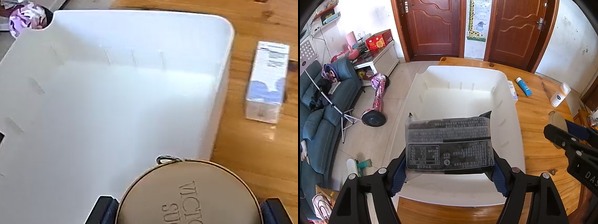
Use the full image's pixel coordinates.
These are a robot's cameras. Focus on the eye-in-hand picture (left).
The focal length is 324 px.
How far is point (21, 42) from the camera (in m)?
0.33
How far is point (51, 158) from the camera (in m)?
0.34
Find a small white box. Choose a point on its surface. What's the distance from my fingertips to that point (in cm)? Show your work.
Where the fingertips would meet: pixel (192, 211), depth: about 12.9 cm
Small white box: pixel (268, 82), depth: about 31.4 cm
Ahead = object depth - fingertip depth = 31.4 - 12.9 = 18.5 cm
Right of the fingertips: about 7.7 cm
Down from the fingertips: about -7.6 cm
Total distance = sqrt(ahead^2 + right^2 + down^2) = sqrt(18.5^2 + 7.7^2 + (-7.6)^2) = 21.4 cm
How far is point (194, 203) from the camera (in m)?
0.11
